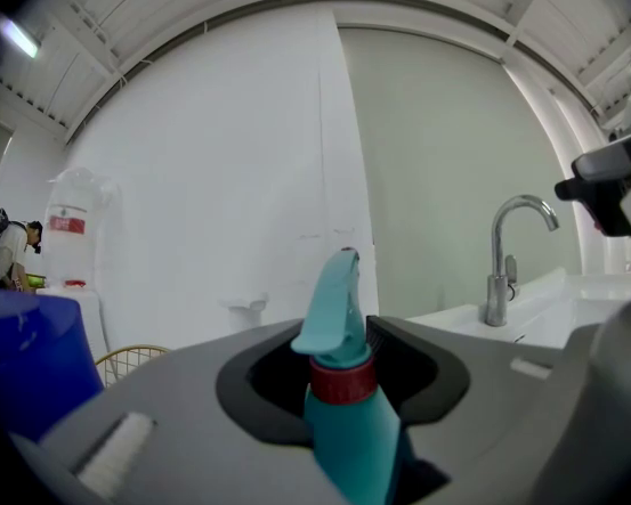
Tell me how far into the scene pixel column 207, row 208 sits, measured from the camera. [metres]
0.397 metres.
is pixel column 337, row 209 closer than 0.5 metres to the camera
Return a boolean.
True
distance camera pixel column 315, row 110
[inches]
14.9 inches.
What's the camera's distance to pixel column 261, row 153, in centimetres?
38.7 centimetres.
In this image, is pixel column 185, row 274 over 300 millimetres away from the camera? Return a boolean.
True
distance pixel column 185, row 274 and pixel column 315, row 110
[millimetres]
553 millimetres.
